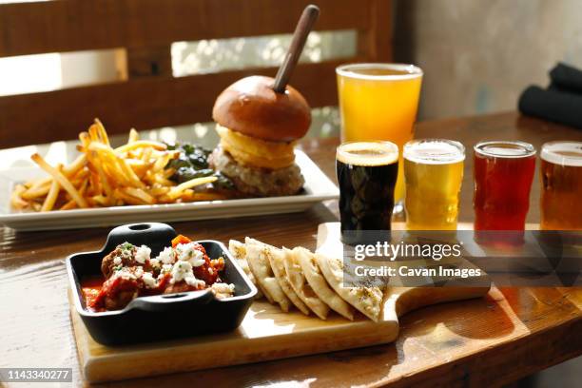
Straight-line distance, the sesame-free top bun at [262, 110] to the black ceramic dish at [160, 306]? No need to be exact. ~34 centimeters
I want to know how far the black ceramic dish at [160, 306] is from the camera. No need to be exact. ~85 centimeters
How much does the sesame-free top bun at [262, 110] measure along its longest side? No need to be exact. ~10 centimeters
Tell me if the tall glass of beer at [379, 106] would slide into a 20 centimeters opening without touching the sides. yep
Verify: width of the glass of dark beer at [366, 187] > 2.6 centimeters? yep
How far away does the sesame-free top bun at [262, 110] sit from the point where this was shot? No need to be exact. ~114 centimeters
